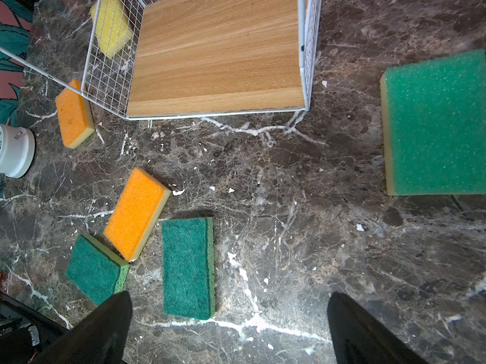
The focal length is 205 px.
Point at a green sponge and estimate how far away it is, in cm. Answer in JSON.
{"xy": [441, 126], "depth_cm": 18.3}
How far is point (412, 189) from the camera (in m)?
0.19
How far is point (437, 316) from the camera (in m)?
0.18
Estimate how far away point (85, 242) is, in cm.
34.9
